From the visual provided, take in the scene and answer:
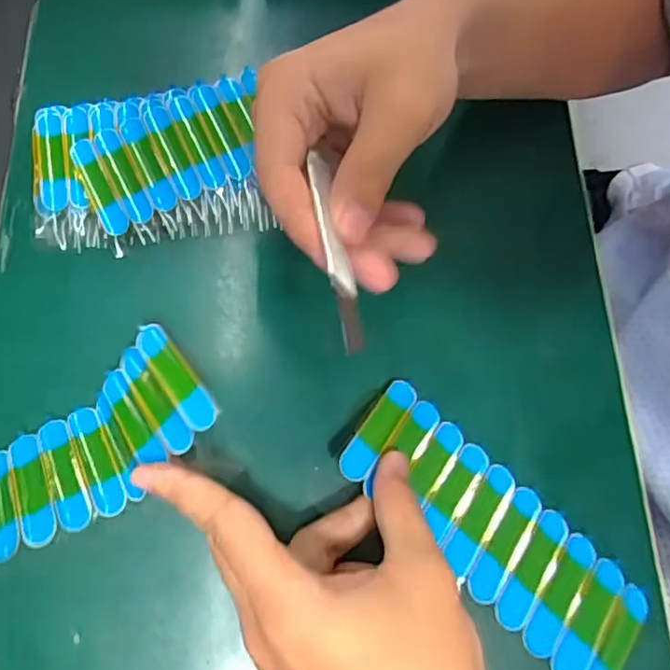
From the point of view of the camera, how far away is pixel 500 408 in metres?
0.35

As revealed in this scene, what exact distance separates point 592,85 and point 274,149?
251 mm

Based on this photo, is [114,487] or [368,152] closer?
[368,152]

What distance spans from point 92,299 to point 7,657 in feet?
0.57

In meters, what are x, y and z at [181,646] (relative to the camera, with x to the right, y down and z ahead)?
(-0.073, 0.143, 0.297)

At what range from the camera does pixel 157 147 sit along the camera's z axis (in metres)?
0.33

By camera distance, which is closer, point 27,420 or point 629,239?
point 27,420

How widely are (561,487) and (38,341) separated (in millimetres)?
283

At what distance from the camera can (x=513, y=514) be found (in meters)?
0.33

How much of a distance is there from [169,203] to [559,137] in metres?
0.24

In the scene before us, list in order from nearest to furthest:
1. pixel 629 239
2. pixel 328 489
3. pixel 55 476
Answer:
pixel 55 476 → pixel 328 489 → pixel 629 239

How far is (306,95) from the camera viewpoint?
236 mm

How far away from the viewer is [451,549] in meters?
0.31

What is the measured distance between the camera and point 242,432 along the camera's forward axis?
0.33 metres

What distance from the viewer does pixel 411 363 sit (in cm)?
34.3

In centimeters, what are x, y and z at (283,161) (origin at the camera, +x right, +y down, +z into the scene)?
(-2.1, -6.8, 23.2)

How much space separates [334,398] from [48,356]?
15.6cm

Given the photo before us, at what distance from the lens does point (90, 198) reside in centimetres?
32.4

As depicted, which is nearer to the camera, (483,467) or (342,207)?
(342,207)

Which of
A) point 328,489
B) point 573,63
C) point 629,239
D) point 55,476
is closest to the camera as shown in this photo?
point 55,476

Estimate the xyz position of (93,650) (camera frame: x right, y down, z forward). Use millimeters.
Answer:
(-114, 146, 291)

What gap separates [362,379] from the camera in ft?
1.12

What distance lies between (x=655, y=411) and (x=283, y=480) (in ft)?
0.69
